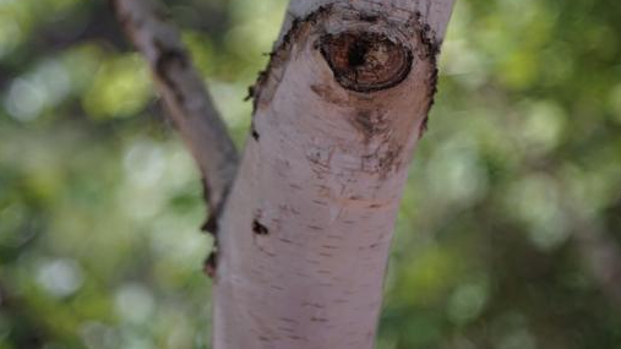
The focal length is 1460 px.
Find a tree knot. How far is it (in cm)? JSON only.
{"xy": [365, 60], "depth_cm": 65.5}
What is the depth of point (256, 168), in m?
0.715
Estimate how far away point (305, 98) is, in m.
0.676
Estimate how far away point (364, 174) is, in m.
0.685
